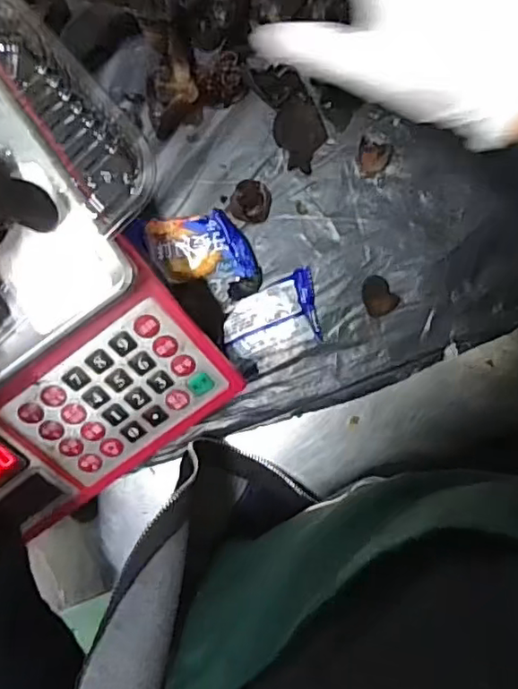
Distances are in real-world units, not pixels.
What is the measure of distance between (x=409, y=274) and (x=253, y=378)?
5.05 inches

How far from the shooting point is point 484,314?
1.297 ft

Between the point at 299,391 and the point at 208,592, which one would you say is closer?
the point at 208,592

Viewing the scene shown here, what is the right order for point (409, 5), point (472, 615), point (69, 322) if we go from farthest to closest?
point (69, 322), point (409, 5), point (472, 615)

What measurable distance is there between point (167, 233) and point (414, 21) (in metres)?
0.195

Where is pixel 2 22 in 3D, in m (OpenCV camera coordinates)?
(-0.128, -0.161, 0.302)

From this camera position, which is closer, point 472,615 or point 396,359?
point 472,615

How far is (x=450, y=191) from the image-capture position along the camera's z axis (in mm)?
391

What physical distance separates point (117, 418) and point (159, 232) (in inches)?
5.00

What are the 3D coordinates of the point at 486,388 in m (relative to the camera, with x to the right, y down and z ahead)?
(0.156, 0.031, 0.400)

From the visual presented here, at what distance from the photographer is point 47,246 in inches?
12.52

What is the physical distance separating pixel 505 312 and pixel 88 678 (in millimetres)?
328

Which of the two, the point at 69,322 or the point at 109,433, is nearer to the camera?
the point at 69,322

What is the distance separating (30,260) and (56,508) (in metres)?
0.171

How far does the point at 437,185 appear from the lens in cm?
39.1

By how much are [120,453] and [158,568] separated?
95mm

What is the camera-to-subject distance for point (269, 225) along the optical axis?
0.406 m

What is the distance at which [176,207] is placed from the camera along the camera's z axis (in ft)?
1.358

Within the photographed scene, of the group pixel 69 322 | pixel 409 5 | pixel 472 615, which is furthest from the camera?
pixel 69 322

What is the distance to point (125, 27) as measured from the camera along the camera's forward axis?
0.394 metres

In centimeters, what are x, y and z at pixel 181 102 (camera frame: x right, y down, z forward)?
(-5.0, -15.9, 39.3)

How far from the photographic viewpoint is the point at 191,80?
0.388 m

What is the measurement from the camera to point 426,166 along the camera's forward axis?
392 mm
